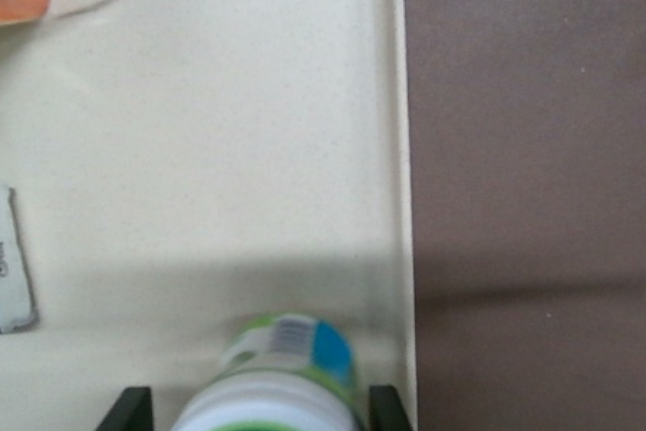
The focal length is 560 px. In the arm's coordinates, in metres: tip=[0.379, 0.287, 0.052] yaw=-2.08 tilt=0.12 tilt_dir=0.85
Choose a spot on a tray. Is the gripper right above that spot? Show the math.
Tray: pixel (195, 134)
Where the gripper would land: (264, 405)
Gap right in the picture ≈ -0.035 m
Gap up in the picture ≈ 0.079 m
Picture right, in the arm's axes = (cos(yaw), sin(yaw)) = (cos(-2.08), sin(-2.08)) = (-0.487, -0.873)
Picture up, in the arm's axes = (-sin(yaw), cos(yaw)) = (0.873, -0.487)
Move = gap right * picture right + gap up * picture up = -0.035 * (-0.487, -0.873) + 0.079 * (0.873, -0.487) = (0.086, -0.008) m
Target = tip + move = (0.379, 0.287) + (0.086, -0.008) = (0.465, 0.279) m
Distance to move = sqrt(0.086^2 + (-0.008)^2) = 0.086 m
Lined up (within 0.02 m)? 0.086 >= 0.02, so no
